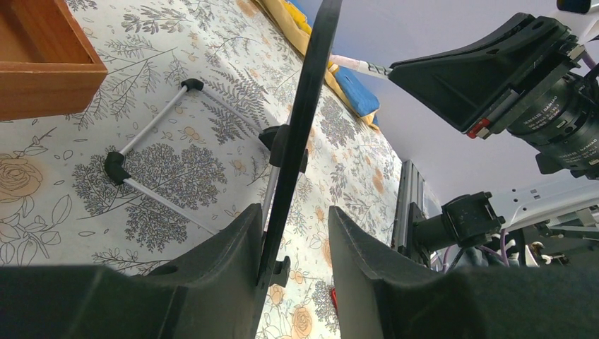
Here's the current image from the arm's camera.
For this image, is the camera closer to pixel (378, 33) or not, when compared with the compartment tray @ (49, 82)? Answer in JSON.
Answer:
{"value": false}
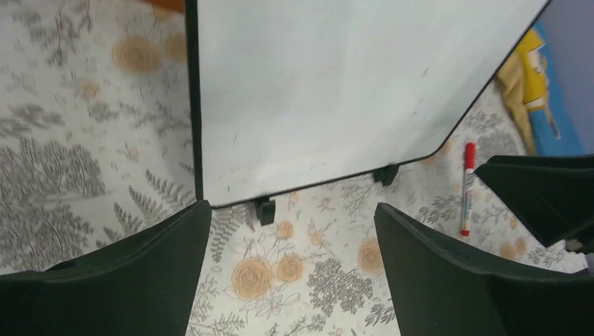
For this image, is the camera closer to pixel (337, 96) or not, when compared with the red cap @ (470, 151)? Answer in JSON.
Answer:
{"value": true}
